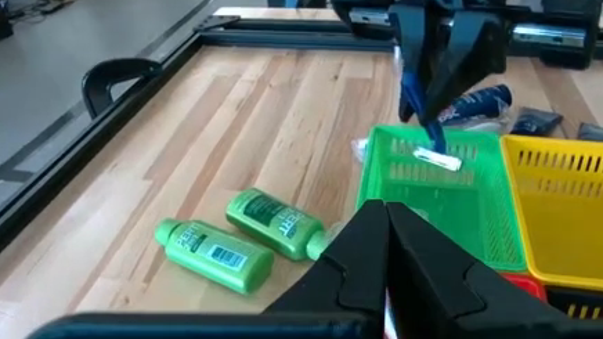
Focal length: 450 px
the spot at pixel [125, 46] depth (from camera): 121.0in.
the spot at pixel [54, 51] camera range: 121.7in.
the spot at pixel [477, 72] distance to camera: 11.2in.
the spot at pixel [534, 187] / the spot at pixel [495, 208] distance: 2.7in.
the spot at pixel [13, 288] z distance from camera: 14.4in.
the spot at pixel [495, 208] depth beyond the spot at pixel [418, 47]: 1.9in.
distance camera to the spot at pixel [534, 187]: 14.9in.
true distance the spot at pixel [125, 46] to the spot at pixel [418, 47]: 123.6in.
